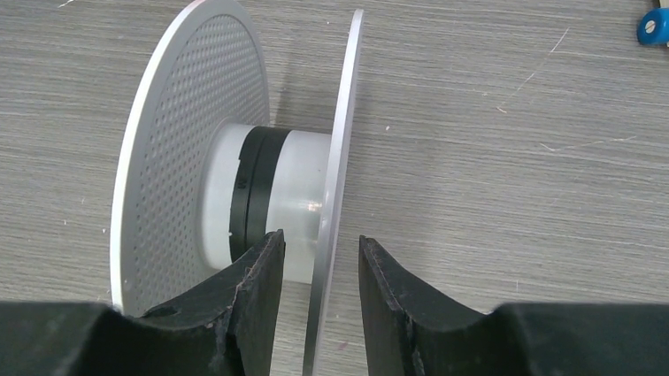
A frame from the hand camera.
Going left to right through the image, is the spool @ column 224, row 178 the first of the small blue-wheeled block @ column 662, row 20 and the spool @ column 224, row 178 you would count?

yes

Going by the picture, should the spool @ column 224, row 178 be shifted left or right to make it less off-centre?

right

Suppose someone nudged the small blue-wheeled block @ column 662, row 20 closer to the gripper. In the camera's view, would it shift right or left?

left

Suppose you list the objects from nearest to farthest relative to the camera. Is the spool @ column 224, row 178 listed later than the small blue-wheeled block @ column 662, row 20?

no

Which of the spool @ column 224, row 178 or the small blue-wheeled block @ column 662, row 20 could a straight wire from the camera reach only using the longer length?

the small blue-wheeled block

